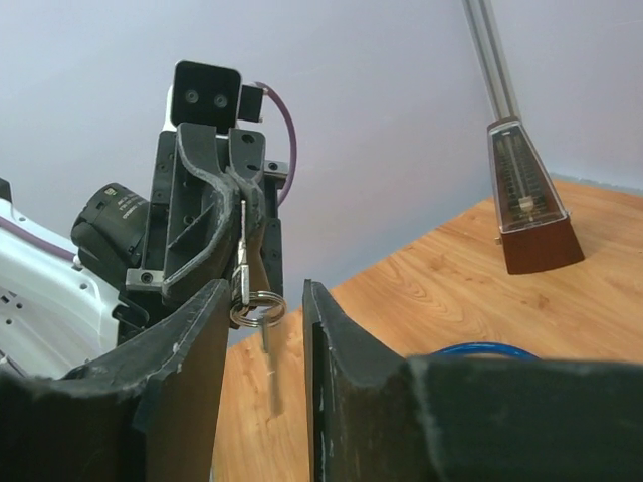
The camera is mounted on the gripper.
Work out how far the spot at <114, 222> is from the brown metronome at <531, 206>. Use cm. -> 51.4 cm
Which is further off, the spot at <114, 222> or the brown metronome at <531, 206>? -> the brown metronome at <531, 206>
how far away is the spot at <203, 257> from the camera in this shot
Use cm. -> 16.4 cm
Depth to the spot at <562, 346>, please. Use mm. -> 495 mm
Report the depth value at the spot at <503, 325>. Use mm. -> 555 mm
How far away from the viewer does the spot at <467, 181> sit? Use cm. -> 87.9 cm
